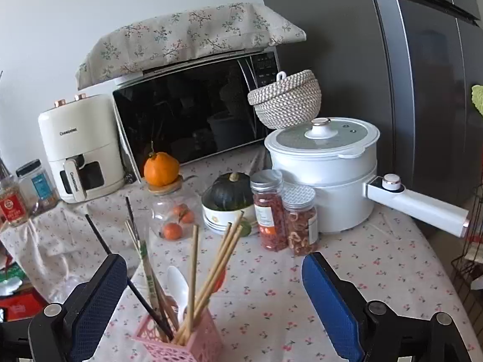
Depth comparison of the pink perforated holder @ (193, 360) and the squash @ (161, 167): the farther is the squash.
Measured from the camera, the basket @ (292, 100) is 49.1 cm away.
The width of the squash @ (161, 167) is 7.7 cm.
